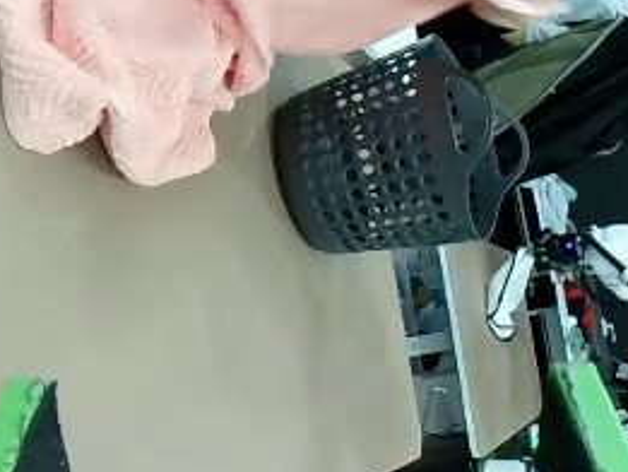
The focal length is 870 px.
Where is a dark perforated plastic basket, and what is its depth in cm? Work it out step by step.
Location: (386, 148)
Edges: (363, 68), (435, 244)
Apparent span = sqrt((435 - 363)^2 + (244 - 68)^2) = 190 px
Physical span ≈ 20.5 cm
Distance = focal length * physical span / apparent span = 870 * 20.5 / 190 = 93.9 cm
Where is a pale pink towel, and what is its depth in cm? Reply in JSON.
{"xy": [140, 25], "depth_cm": 67.0}
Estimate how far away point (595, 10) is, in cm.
324.9
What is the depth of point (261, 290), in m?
0.85
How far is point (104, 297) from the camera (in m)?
0.61
